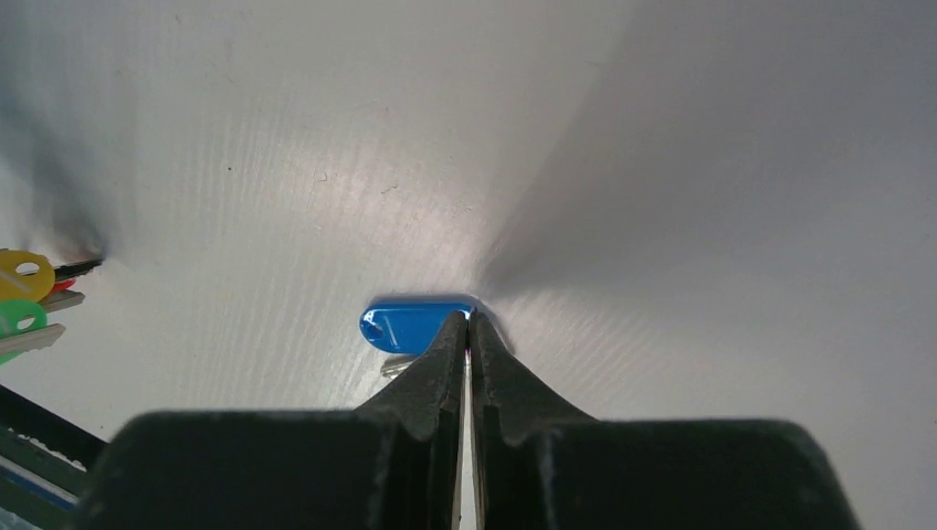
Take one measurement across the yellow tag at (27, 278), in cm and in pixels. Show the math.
Physical size ≈ 1.8 cm
Endpoints: (27, 252), (27, 299)
Apparent size = 299 - 252 = 47 px
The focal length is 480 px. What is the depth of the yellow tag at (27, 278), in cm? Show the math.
Distance = focal length × physical size / apparent size = 480 × 1.8 / 47 = 18.4 cm
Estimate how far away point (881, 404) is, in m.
0.14
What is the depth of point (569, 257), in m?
0.14
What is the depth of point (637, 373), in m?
0.16
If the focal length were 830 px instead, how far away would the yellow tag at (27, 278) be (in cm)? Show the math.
Distance = focal length × physical size / apparent size = 830 × 1.8 / 47 = 31.8 cm
